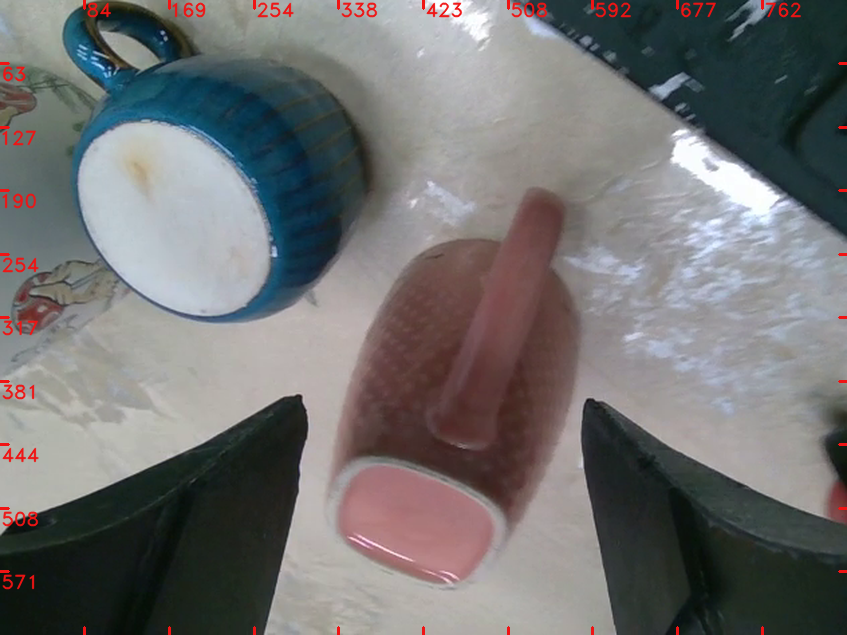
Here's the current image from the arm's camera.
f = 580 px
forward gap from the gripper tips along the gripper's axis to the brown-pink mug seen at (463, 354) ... 1.4cm.
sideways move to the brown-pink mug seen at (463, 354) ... Right by 0.5cm.
